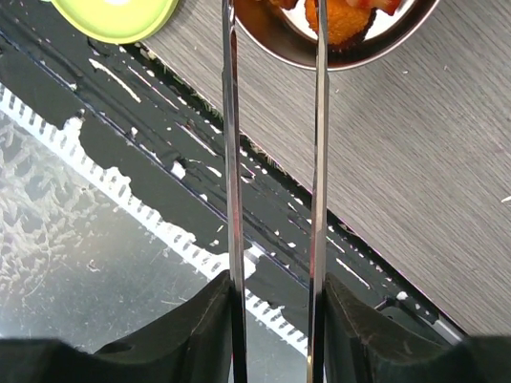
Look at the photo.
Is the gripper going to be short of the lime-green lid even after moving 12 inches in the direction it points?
No

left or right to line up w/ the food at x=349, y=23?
Right

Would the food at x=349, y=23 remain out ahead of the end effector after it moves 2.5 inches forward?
Yes

